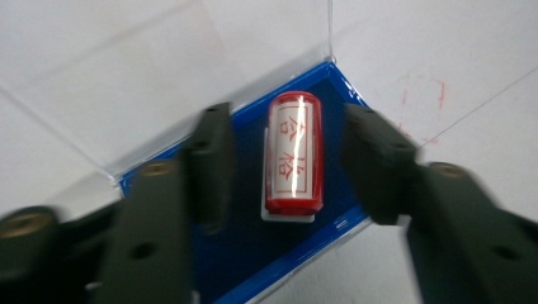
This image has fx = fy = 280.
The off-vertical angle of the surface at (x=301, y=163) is 80°.
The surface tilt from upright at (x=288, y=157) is 78°.
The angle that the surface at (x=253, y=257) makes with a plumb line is 88°.
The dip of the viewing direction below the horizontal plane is 73°.
